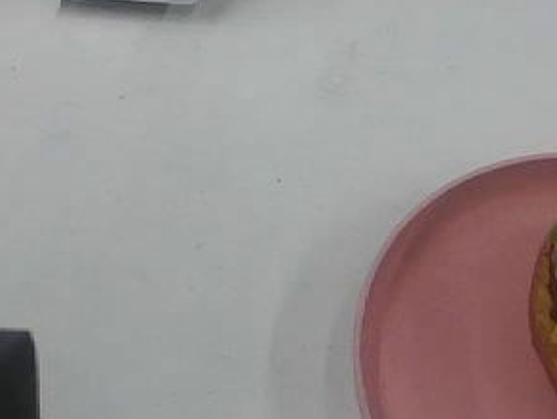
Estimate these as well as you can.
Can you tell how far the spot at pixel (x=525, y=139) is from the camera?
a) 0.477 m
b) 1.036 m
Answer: a
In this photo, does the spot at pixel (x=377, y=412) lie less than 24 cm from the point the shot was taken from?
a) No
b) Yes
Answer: a
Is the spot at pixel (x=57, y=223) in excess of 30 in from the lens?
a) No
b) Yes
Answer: a
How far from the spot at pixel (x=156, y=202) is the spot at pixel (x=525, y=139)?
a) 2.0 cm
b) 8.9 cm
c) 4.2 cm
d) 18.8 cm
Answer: d
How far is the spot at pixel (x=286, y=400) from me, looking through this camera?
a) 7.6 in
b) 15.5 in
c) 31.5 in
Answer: b
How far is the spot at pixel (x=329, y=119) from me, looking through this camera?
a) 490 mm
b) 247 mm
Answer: a
